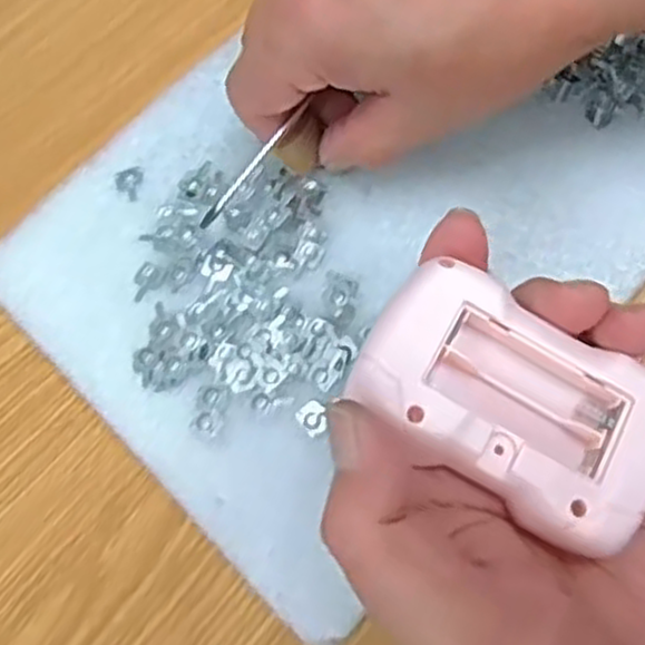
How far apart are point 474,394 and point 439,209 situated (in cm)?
9.1

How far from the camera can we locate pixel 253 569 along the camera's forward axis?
271mm

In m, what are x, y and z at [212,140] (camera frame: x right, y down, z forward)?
(-0.041, -0.070, 0.325)

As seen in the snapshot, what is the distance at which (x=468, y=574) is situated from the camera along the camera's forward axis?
0.20 m

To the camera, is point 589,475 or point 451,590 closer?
point 451,590

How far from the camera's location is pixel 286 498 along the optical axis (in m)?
0.28

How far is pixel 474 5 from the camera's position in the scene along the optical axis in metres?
0.21

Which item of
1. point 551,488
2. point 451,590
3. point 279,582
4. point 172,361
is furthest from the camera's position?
point 172,361

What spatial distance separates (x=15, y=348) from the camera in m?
0.32

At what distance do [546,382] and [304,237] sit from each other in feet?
0.36

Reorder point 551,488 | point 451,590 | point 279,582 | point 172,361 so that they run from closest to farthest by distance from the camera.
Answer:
point 451,590 < point 551,488 < point 279,582 < point 172,361

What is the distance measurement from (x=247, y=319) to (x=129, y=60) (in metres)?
0.13

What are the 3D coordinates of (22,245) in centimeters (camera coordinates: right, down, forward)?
(-10.6, -2.9, 32.5)

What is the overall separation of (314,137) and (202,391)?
9.5 centimetres

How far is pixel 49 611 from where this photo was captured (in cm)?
29.2

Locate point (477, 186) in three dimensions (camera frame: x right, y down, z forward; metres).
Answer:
(0.056, -0.049, 0.297)

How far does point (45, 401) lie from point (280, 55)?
15.0cm

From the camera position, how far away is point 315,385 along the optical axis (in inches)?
11.24

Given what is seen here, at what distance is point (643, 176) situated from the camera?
0.29m

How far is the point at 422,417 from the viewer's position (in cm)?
21.4

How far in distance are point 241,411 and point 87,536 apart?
6.3cm

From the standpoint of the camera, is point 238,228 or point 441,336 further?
point 238,228

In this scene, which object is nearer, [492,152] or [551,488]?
[551,488]
